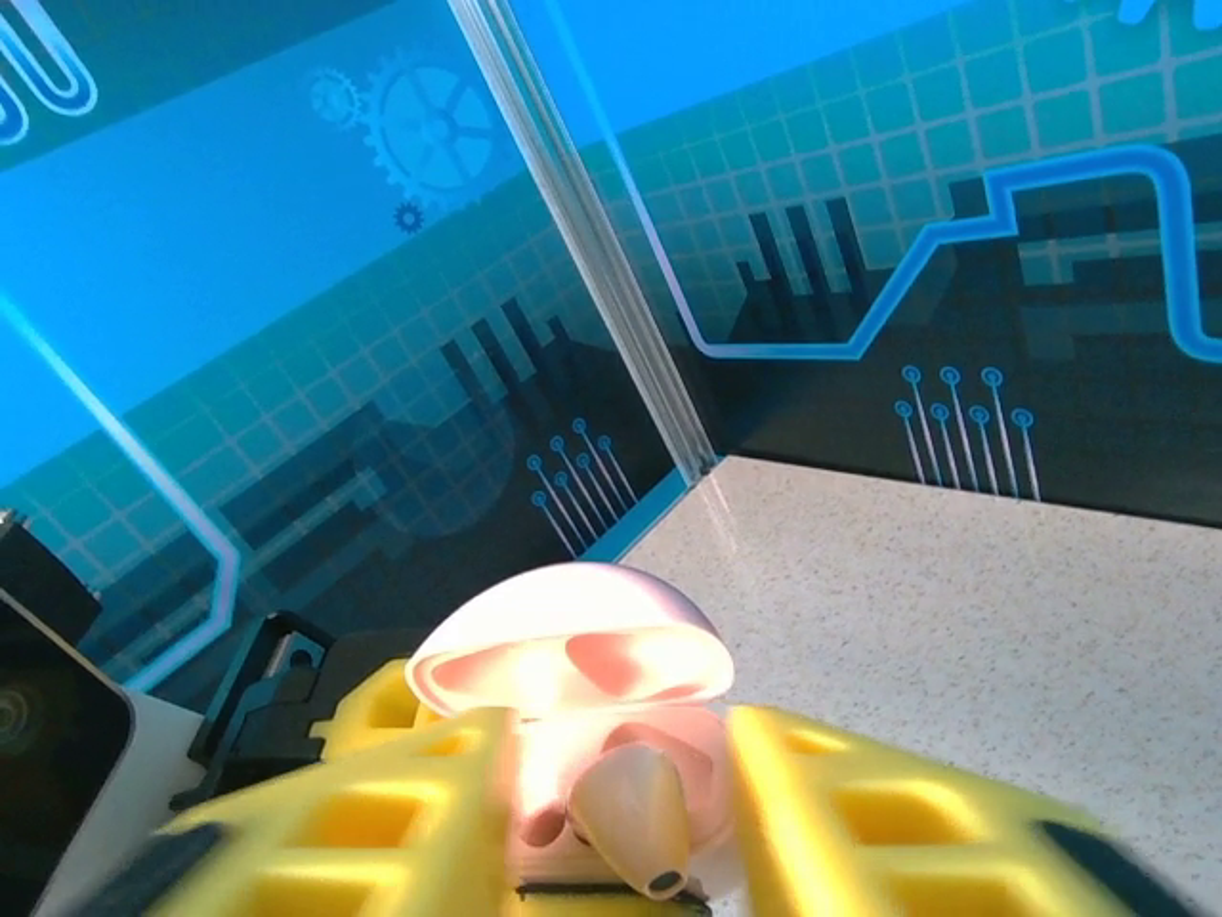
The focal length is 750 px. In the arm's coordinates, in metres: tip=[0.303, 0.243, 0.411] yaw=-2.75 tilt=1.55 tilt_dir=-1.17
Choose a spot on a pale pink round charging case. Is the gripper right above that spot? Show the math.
Pale pink round charging case: at (604, 658)
Spot straight below the gripper: (632, 756)
Error right in the image ~ -0.002 m
Error up in the image ~ 0.014 m
Image right, in the arm's axes = (cos(yaw), sin(yaw)) = (cos(-2.75), sin(-2.75)) = (-0.924, -0.382)
Image up, in the arm's axes = (-sin(yaw), cos(yaw)) = (0.382, -0.924)
Move = error right * image right + error up * image up = -0.002 * (-0.924, -0.382) + 0.014 * (0.382, -0.924) = (0.007, -0.012) m
Target = tip + move = (0.303, 0.243) + (0.007, -0.012) = (0.310, 0.231) m
Length of the move = sqrt(0.007**2 + (-0.012)**2) = 0.014 m
Lined up (within 0.02 m)? 0.014 < 0.02, so yes
